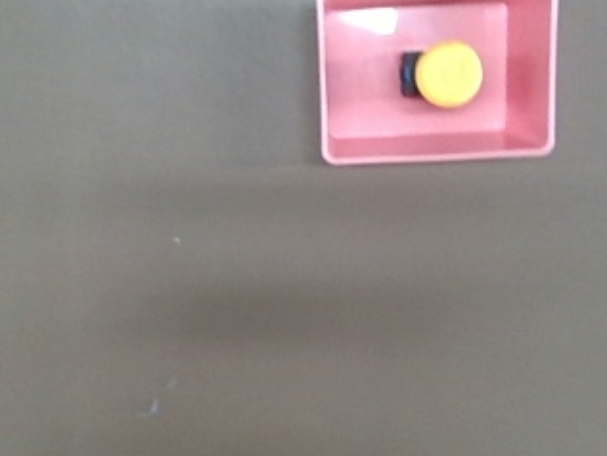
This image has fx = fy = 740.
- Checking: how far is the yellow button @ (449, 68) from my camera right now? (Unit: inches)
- In camera coordinates, the yellow button @ (449, 68) has a depth of 17.5 in.
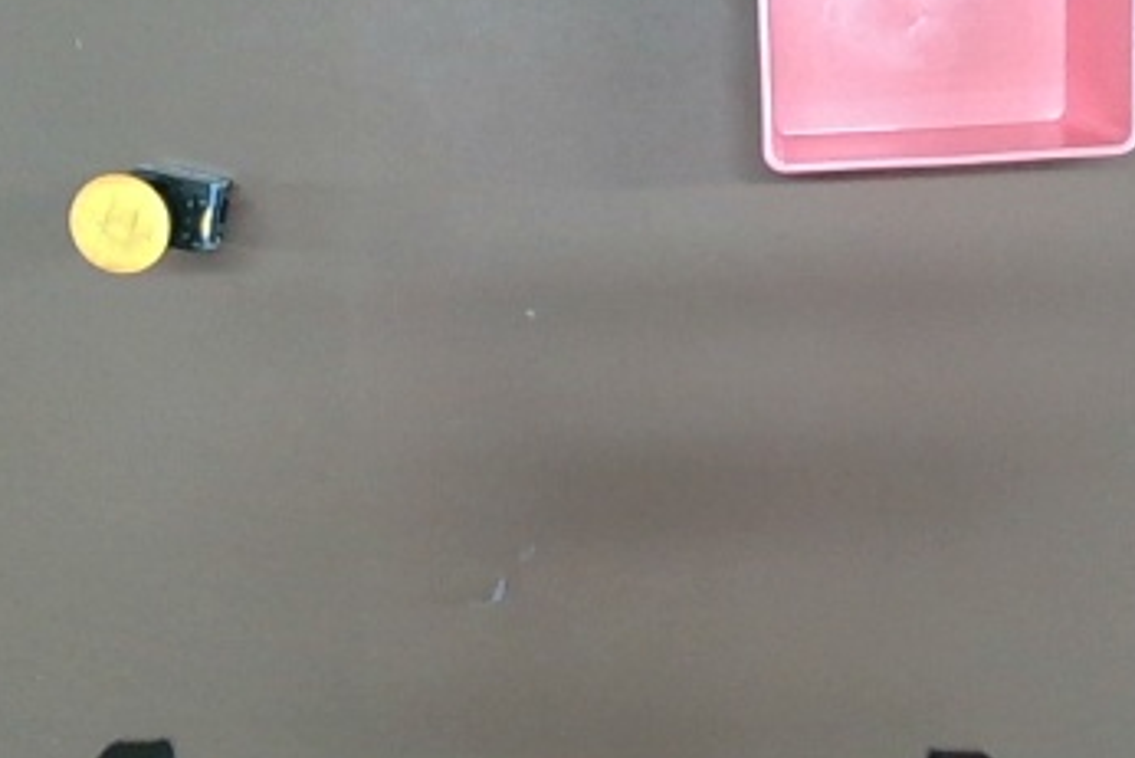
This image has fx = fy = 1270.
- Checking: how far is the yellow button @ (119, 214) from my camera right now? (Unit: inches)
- In camera coordinates, the yellow button @ (119, 214) has a depth of 19.4 in.
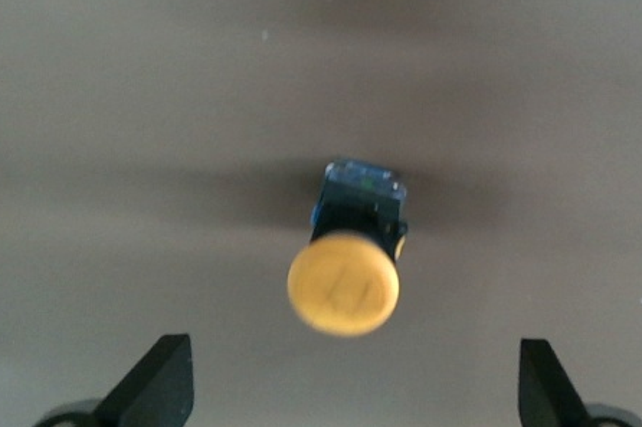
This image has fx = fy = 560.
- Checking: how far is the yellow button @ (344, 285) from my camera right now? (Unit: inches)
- In camera coordinates, the yellow button @ (344, 285) has a depth of 7.5 in.
